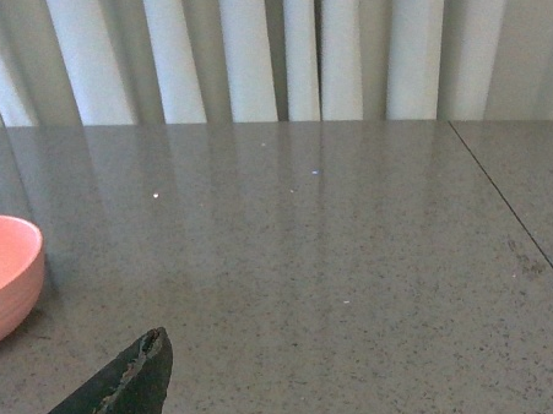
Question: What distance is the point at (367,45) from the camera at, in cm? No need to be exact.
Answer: 70 cm

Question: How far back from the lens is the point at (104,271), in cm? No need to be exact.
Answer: 41 cm

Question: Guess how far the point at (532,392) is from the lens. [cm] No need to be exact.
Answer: 27 cm

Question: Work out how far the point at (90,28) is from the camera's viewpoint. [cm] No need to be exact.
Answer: 69 cm

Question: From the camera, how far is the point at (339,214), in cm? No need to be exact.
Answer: 47 cm

